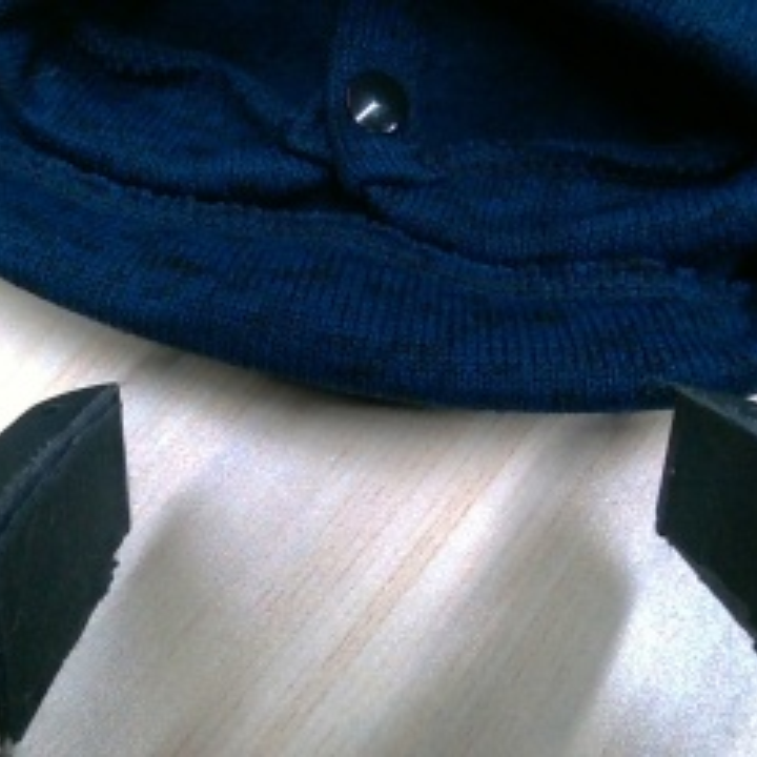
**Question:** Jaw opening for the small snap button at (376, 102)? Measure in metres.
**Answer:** 0.011 metres

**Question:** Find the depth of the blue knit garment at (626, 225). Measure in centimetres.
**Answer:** 11.8 centimetres

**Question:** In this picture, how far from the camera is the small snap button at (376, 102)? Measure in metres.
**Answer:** 0.127 metres

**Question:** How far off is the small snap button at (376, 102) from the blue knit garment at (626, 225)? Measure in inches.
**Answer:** 2.0 inches

